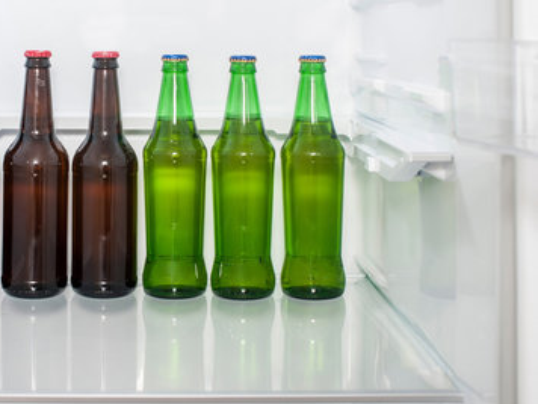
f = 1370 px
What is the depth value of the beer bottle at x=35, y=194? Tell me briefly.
1.42 metres, roughly.
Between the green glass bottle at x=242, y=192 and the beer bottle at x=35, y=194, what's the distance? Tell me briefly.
It comes to 0.22 metres.
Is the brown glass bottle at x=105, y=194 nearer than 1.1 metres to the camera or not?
no
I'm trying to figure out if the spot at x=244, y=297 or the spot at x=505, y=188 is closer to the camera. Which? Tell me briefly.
Should be the spot at x=505, y=188.
